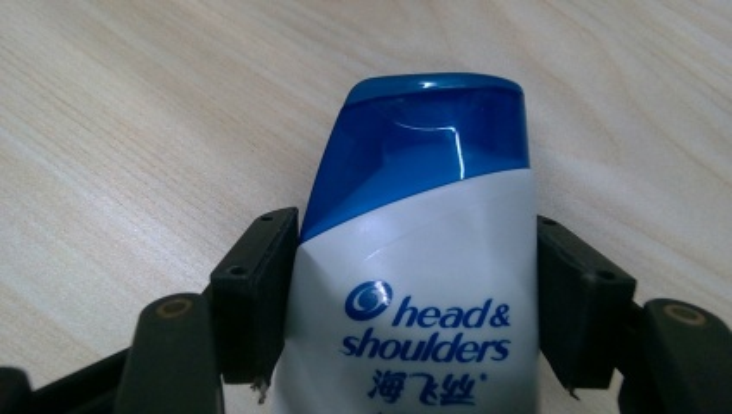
**Question:** Estimate depth: the spot at pixel x=166, y=102. Roughly is fine. Say it as you would aloud.
**Answer:** four inches

**Question:** Find the counter and give the pixel.
**Answer:** x=130, y=130

**Question:** How far is the spot at pixel x=225, y=194 from where the picture was taken? Roughly is fine. Say it as you would aloud.
**Answer:** four inches

